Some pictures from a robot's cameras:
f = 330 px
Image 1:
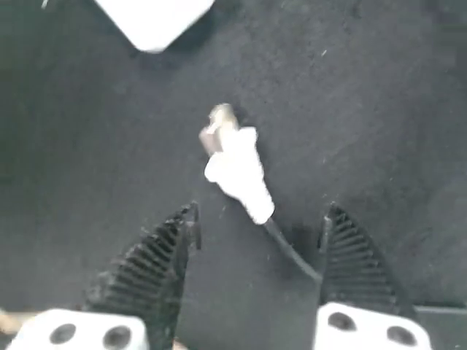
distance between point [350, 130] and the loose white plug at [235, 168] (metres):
0.049
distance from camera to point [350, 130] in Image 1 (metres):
0.134
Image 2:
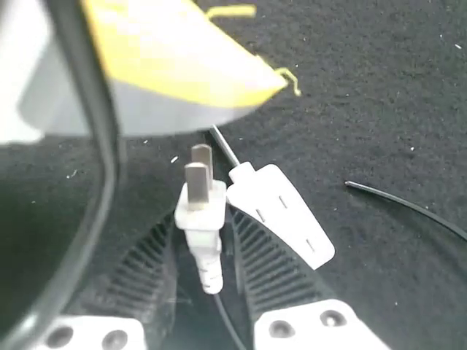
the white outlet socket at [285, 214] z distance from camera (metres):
0.148
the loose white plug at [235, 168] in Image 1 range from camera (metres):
0.131
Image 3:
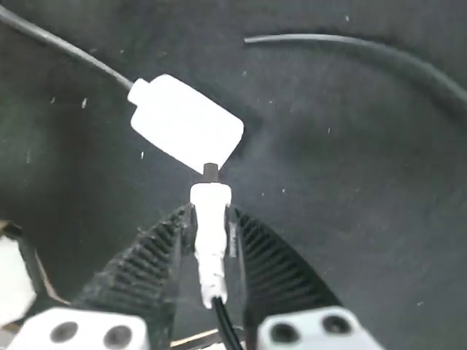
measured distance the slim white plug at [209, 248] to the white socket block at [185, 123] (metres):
0.063
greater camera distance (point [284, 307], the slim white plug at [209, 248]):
slim white plug at [209, 248]
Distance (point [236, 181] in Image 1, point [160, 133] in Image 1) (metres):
0.036
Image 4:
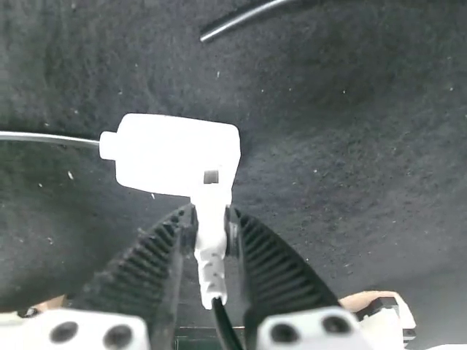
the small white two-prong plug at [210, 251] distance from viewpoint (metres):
0.124
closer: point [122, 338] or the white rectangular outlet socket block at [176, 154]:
point [122, 338]
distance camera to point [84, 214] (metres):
0.172
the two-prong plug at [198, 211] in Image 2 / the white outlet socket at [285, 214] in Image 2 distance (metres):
0.052
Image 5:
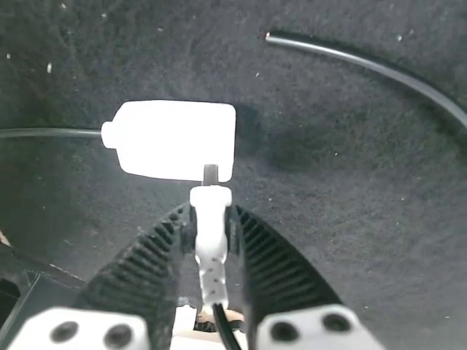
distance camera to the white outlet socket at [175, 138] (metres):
0.128
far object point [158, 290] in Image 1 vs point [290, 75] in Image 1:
point [290, 75] in Image 1
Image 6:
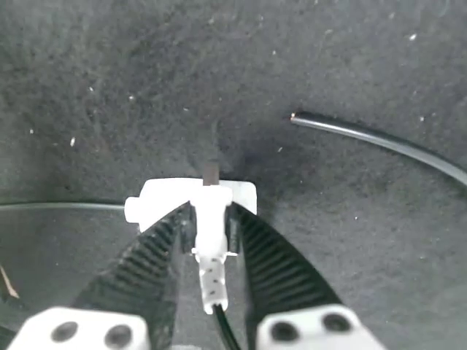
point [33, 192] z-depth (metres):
0.155
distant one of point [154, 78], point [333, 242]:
point [333, 242]
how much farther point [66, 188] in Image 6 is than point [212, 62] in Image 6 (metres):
0.041
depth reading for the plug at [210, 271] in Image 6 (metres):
0.125
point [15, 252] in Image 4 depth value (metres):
0.188
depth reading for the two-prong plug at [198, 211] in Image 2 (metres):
0.110
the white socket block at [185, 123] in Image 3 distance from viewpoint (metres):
0.157
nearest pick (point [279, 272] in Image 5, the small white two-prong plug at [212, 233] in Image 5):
point [279, 272] in Image 5
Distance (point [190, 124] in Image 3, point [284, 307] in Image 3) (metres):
0.098
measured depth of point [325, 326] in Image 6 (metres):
0.076
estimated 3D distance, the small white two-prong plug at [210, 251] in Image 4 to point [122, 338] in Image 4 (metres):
0.053
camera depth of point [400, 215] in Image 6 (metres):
0.150
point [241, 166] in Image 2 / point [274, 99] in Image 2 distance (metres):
0.046
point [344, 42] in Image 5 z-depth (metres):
0.119
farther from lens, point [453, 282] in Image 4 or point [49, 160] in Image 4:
point [453, 282] in Image 4
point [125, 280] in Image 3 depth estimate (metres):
0.090
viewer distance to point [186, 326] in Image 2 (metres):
0.144
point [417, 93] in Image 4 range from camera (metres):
0.140
